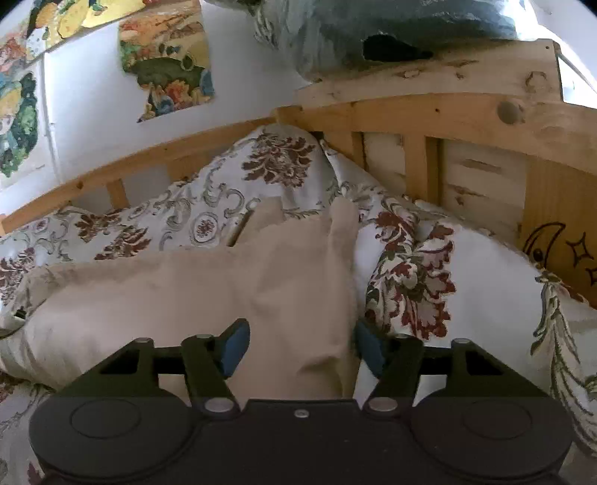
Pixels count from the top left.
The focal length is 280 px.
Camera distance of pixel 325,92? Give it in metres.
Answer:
0.55 metres.
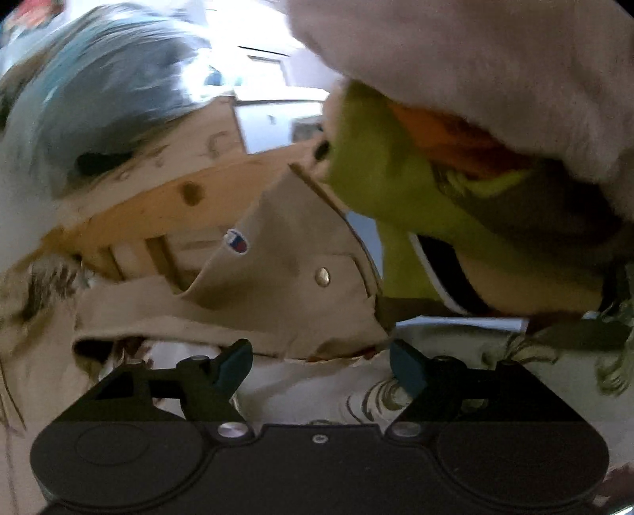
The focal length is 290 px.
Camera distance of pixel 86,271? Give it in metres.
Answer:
0.44 metres.
